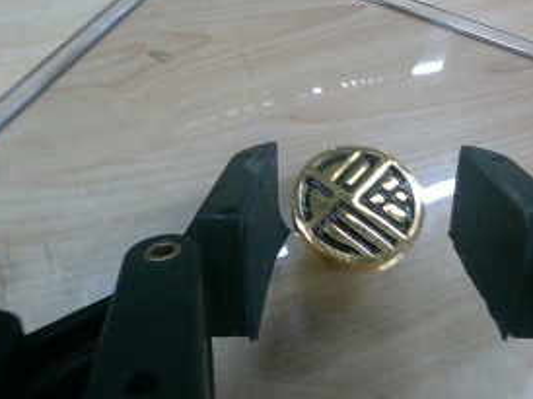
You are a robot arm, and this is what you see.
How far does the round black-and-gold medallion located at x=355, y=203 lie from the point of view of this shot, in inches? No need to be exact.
The distance between the lens and the round black-and-gold medallion located at x=355, y=203 is 4in.

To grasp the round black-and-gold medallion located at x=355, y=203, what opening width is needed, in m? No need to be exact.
The estimated width of the round black-and-gold medallion located at x=355, y=203 is 0.03m.

